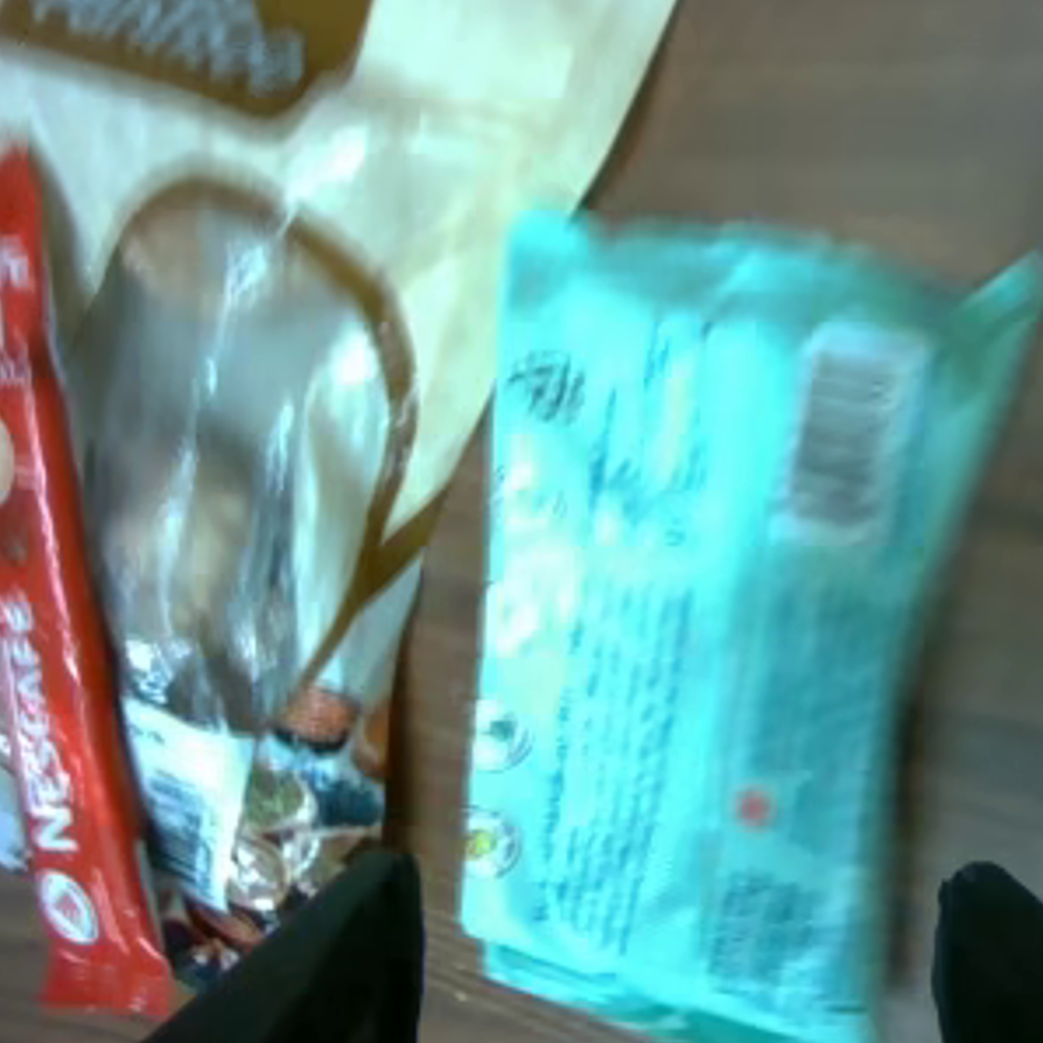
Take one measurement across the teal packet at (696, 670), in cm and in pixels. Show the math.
Real span ≈ 12.9 cm
Opposite edges: (623, 1025), (786, 236)
Span in the image = √((786 - 623)² + (1025 - 236)²) = 806 px
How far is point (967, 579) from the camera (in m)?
0.175
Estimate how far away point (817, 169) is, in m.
0.171
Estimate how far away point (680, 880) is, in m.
0.176
